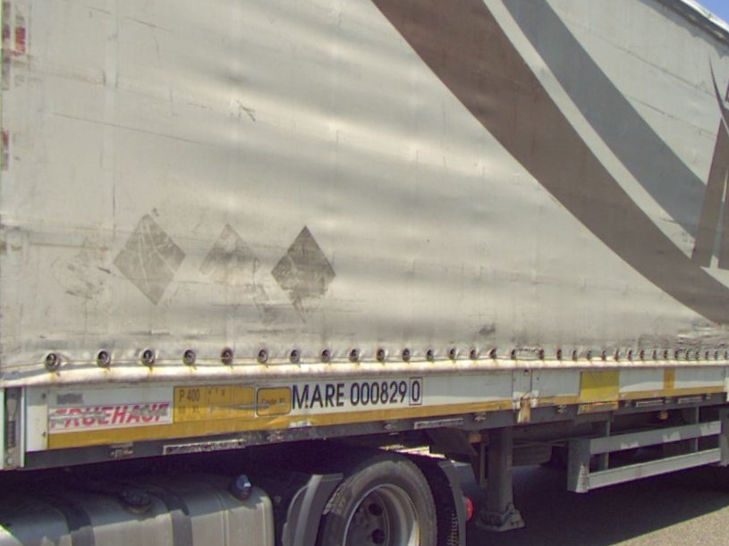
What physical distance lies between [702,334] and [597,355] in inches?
71.4

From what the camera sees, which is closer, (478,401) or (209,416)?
(209,416)

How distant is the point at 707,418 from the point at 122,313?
20.4 feet

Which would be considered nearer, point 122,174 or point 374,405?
point 122,174

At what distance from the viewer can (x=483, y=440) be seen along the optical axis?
613 centimetres

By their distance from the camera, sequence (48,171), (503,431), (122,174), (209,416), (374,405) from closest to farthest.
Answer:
(48,171), (122,174), (209,416), (374,405), (503,431)

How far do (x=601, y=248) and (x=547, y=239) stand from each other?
708 mm

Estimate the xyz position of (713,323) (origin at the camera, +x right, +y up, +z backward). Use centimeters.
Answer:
(278, -41, -750)

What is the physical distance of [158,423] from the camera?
10.7ft

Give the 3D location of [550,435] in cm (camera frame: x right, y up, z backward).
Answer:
(138, -119, -683)

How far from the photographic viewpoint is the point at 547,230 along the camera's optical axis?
5608mm

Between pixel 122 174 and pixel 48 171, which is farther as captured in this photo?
pixel 122 174

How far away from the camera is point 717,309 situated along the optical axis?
25.0 ft

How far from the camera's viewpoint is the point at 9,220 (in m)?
3.03

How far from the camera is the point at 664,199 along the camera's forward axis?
22.5ft

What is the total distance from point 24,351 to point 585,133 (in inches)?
162

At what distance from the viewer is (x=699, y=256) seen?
7.34 meters

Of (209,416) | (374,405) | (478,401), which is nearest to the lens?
(209,416)

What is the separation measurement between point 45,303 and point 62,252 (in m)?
0.19

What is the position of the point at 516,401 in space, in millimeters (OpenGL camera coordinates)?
(876, -729, -5292)

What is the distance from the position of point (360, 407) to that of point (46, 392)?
1.67m

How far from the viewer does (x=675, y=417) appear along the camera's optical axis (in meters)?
8.22

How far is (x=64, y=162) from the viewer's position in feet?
10.1
